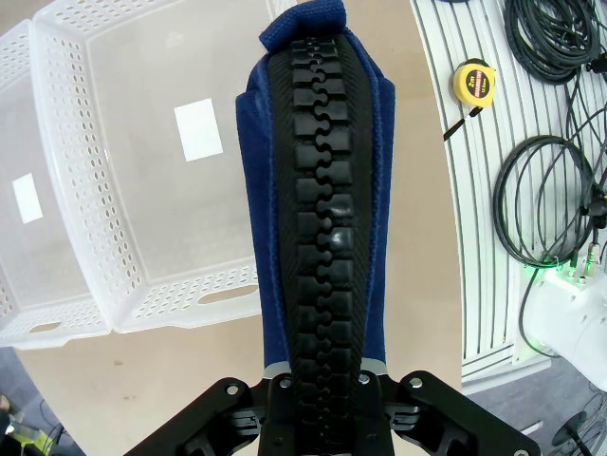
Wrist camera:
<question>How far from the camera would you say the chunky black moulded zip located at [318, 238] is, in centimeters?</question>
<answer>It's roughly 8.1 centimeters from the lens.</answer>
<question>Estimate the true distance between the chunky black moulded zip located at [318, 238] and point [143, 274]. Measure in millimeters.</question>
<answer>I'd say 289 millimeters.</answer>
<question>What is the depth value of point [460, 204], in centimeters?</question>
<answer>Maybe 47.6 centimeters.</answer>
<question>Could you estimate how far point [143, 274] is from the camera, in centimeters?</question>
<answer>I'd say 31.7 centimeters.</answer>
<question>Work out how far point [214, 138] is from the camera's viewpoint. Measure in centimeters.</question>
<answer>Its depth is about 29.0 centimeters.</answer>
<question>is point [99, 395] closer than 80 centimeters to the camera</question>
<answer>yes</answer>
